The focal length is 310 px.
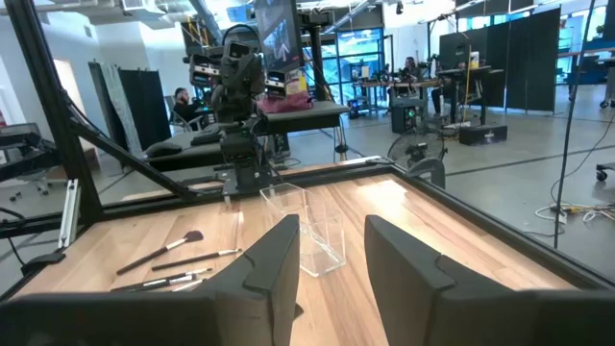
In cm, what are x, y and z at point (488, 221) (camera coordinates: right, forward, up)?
(28.4, 48.2, -7.2)

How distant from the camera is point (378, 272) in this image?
0.092 m

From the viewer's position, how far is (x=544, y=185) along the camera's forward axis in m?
2.574

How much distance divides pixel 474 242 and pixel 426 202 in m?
0.159

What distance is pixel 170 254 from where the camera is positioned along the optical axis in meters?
0.529

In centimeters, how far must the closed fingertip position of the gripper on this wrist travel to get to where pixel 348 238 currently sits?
41.8

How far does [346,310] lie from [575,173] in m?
3.336

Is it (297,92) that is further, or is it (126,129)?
(126,129)

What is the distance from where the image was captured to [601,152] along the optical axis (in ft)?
10.201

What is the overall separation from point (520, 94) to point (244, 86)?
5.466m

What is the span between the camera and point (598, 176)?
8.473 ft

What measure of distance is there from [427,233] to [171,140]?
1110mm

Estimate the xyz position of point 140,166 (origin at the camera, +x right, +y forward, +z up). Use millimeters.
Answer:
(-370, 699, 19)

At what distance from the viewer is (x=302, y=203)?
26.49 inches

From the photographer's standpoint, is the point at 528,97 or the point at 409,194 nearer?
the point at 409,194

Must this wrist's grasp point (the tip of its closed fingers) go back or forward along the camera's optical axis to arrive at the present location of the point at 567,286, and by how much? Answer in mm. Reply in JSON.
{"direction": "forward", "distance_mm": 240}

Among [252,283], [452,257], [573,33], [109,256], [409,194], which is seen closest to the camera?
[252,283]

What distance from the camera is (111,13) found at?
439.0 cm

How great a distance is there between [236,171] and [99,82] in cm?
472.9

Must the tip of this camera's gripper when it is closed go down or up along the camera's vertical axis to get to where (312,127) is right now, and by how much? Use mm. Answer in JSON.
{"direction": "up", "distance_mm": 188}

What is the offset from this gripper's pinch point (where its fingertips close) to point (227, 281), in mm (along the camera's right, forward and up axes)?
(-26, -48, -2)

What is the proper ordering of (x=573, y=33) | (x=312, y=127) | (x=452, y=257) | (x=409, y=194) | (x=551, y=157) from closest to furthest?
(x=452, y=257) → (x=409, y=194) → (x=312, y=127) → (x=551, y=157) → (x=573, y=33)

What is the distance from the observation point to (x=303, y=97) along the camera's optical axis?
1.168 meters

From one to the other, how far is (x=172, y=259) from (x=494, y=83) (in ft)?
18.334

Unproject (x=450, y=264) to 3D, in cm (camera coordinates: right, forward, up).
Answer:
(3.3, 7.0, -2.0)

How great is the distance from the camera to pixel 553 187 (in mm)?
2516

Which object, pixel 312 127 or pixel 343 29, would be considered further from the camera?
pixel 343 29
